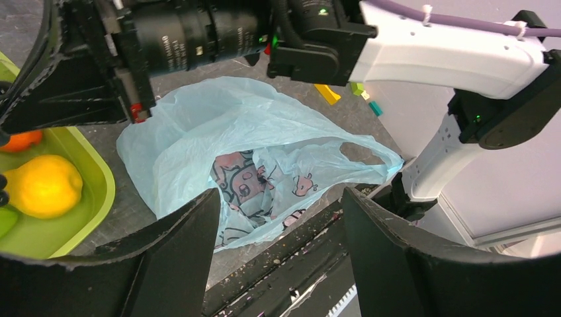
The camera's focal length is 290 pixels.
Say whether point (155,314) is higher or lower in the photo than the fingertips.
Lower.

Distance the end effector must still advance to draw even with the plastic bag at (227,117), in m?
0.206 m.

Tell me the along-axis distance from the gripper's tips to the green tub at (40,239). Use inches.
2.4 in.

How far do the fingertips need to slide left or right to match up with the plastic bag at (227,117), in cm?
7.4 cm left.

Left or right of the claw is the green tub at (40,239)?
Left.

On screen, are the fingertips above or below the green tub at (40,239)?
Above.

